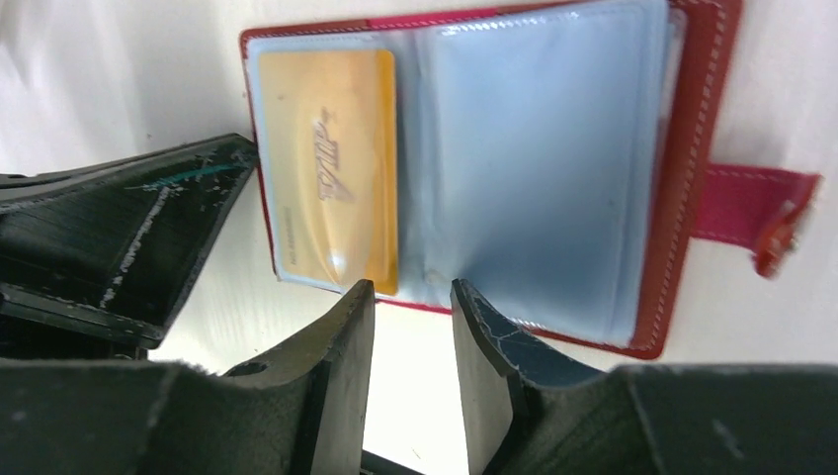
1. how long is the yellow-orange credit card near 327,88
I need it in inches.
Roughly 3.4 inches at its longest.
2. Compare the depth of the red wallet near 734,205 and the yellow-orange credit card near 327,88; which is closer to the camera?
That's the red wallet.
